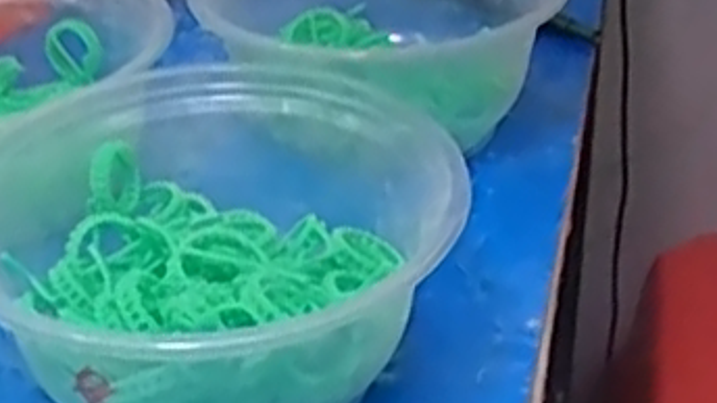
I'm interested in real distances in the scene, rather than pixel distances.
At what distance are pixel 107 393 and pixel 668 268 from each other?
658mm

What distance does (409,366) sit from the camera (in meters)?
0.333

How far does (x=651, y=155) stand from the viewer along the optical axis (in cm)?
103.2

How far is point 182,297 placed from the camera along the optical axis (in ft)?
0.987

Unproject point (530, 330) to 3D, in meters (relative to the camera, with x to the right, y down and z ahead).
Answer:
(0.050, 0.038, 0.347)

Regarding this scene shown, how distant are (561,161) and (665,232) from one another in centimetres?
70.9

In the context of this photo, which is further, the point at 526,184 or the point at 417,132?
the point at 526,184

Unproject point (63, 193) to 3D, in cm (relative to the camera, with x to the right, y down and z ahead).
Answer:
(-8.7, -0.2, 34.4)

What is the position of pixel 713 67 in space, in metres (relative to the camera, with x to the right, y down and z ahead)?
(0.261, -0.098, 0.869)

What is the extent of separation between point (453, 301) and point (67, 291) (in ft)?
0.379

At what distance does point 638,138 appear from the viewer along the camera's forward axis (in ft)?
3.340

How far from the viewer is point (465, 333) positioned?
0.347 m

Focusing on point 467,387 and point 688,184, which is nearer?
point 467,387

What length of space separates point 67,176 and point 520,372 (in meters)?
0.143

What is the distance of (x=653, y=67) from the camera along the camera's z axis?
0.931 meters

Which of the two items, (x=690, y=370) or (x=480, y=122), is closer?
(x=480, y=122)

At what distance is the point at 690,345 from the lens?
77.3cm

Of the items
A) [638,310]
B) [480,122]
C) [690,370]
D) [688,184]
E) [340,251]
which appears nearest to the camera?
[340,251]

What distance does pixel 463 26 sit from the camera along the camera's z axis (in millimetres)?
484

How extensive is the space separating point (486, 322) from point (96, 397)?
0.402 ft

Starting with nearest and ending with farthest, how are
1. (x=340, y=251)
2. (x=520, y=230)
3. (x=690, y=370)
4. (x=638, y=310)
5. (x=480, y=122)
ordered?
(x=340, y=251), (x=520, y=230), (x=480, y=122), (x=690, y=370), (x=638, y=310)

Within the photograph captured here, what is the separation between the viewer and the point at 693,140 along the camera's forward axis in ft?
3.175
